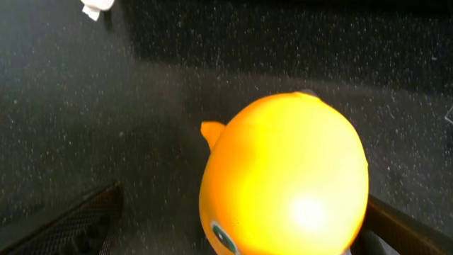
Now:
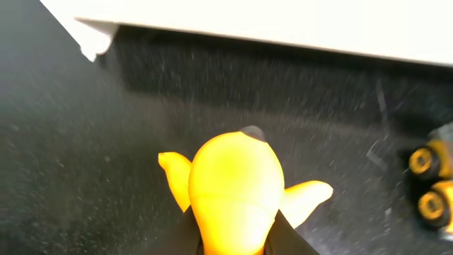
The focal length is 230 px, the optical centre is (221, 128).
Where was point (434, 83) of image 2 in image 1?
out of view
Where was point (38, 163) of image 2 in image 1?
[43, 141]
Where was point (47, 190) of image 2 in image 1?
[55, 172]
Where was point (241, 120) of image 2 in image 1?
[279, 82]
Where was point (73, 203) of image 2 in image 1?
[86, 186]
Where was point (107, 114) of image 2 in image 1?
[118, 81]
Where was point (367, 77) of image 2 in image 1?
[439, 23]
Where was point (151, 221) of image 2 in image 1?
[179, 205]
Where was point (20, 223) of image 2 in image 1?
[29, 209]
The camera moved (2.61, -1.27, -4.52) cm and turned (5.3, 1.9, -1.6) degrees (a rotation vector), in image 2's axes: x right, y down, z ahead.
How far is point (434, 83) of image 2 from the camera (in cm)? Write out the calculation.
Match in image 1: out of view, so can't triangulate
Depth by eye ≈ 27.5 cm
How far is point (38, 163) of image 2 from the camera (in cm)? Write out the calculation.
Match in image 1: (43, 141)
Lens distortion: small
Without the rotation = (43, 141) rotated by (-5.3, -1.9, 1.6) degrees = (28, 158)
Disparity in x = 28 − 38 = -10 px
Pixels from centre = 28 − 221 = -193 px
Depth = (focal length × move right − pixels from centre × move ahead) ÷ disparity = (230 × 2.61 − (-193) × (-4.52)) ÷ (-10) = (600.3 − 872.36) ÷ (-10) = -272.06 ÷ (-10) = 27.2 cm
